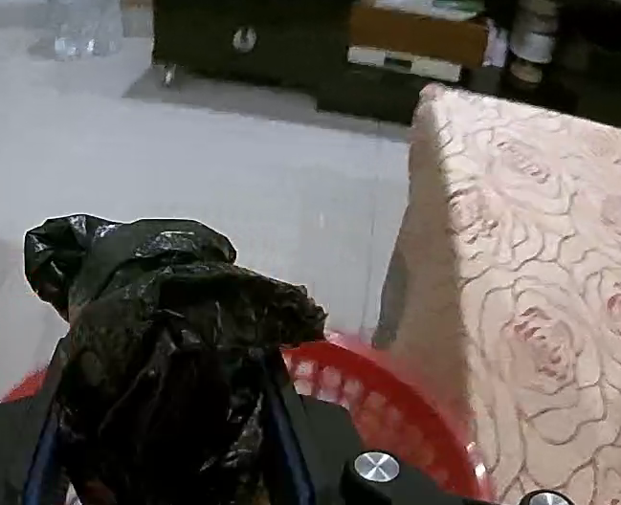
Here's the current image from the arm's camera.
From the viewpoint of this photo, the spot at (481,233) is 0.469m away.
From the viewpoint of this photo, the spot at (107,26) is 1.687m away.
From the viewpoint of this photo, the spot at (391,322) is 0.710m away.
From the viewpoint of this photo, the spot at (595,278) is 0.444m away.
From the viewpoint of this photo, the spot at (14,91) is 1.461m away.
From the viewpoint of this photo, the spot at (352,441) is 0.094m away.
